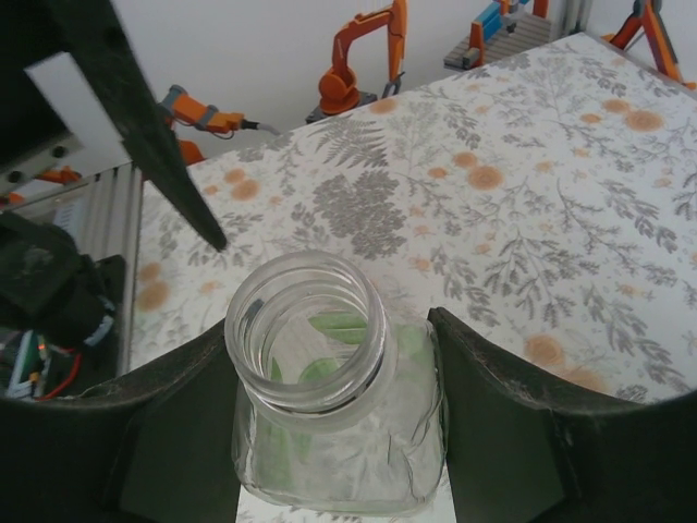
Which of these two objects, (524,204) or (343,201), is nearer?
(524,204)

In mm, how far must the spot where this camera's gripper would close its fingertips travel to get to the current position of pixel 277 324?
28

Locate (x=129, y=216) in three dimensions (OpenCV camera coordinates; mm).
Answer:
(-305, -60, 587)

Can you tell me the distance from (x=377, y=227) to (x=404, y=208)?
40 mm

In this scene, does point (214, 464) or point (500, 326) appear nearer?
point (214, 464)

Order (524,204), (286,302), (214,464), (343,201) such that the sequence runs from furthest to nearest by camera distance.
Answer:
(343,201), (524,204), (286,302), (214,464)

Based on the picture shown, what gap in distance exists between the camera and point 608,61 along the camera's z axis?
592 millimetres

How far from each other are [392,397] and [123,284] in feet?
1.546

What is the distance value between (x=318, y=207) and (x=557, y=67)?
0.405m

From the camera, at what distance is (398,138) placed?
22.70 inches

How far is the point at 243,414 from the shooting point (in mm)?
121

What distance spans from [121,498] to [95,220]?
2.069ft

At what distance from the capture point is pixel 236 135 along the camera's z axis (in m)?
0.697

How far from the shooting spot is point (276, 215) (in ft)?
1.740

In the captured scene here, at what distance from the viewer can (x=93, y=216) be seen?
1.985ft

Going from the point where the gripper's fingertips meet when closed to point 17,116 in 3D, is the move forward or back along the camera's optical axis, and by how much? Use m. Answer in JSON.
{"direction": "forward", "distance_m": 0.023}

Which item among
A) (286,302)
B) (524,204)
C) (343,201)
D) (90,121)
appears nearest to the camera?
(286,302)

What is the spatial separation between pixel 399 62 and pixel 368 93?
0.067 m

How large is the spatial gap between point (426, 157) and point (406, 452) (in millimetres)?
469

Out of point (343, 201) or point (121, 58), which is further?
point (343, 201)

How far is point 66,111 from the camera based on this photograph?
59.5 cm

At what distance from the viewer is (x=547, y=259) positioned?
41.1 centimetres

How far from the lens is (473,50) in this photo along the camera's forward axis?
0.705 meters

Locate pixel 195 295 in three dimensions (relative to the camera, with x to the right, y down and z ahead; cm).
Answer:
(-17.2, 4.0, 47.4)

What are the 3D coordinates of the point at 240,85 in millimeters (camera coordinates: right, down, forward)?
(-166, -261, 640)

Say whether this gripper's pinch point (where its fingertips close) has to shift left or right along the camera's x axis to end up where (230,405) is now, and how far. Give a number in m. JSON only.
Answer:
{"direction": "left", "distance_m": 0.030}

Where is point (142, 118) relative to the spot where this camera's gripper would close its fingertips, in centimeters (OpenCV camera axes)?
(-7.4, -7.0, 0.5)
